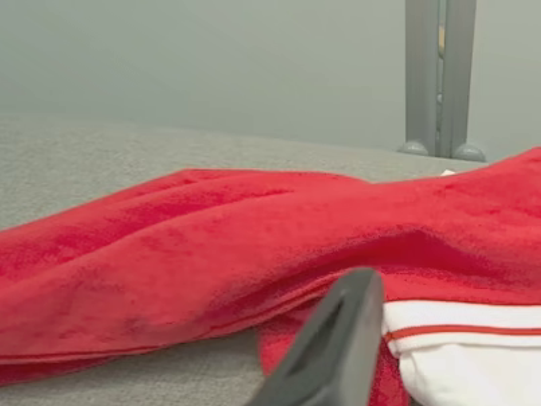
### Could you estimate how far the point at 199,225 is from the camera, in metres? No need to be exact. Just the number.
0.27

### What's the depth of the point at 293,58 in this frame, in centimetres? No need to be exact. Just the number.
79

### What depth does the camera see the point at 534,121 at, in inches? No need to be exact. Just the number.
28

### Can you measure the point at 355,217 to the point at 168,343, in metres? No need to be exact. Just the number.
0.08

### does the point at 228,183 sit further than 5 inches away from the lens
yes

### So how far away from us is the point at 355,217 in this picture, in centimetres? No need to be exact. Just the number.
26

